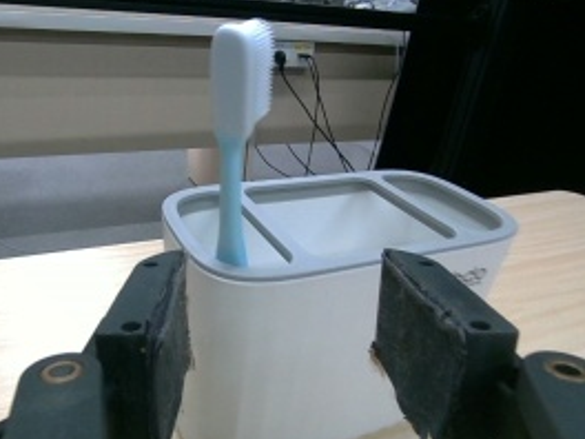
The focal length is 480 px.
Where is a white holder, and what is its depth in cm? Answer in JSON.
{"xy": [331, 320], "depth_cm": 17.8}
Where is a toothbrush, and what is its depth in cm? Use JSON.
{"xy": [235, 120], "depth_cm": 13.3}
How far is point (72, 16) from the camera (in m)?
1.243
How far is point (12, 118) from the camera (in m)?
1.330
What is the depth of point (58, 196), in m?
1.954
